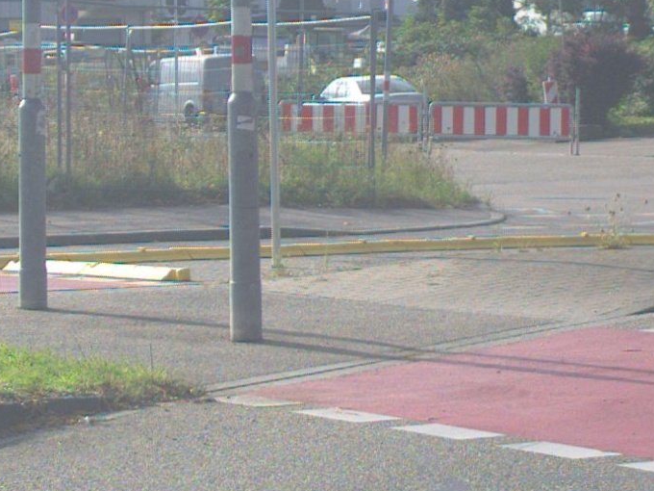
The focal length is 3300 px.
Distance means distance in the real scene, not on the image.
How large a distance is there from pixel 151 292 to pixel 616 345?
175 inches

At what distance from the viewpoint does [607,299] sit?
20088mm

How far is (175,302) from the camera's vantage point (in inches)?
795

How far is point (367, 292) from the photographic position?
68.8ft

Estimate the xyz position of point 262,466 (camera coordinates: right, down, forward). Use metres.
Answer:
(-0.24, 0.82, 12.46)

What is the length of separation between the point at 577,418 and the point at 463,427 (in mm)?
678

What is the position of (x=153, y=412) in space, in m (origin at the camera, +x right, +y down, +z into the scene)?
(-0.75, 0.71, 14.19)

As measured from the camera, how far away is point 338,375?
15979 millimetres

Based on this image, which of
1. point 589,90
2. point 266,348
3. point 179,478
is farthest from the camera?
point 589,90

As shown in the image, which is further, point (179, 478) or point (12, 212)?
point (12, 212)

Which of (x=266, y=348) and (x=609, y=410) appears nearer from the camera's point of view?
(x=609, y=410)

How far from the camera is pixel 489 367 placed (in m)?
16.4

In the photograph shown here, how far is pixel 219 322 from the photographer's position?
61.5ft

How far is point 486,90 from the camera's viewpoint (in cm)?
7506

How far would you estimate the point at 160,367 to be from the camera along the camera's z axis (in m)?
16.0

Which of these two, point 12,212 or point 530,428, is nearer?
point 530,428

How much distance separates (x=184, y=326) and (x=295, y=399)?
364 cm

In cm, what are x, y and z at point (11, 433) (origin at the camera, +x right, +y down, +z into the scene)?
(-125, 74, 1308)

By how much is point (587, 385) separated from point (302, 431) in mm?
2242

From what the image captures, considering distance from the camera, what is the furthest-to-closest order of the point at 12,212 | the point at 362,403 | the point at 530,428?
the point at 12,212, the point at 362,403, the point at 530,428

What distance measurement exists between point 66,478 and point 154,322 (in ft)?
21.9

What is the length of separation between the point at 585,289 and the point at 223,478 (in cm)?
851

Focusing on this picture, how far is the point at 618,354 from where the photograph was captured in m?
17.2
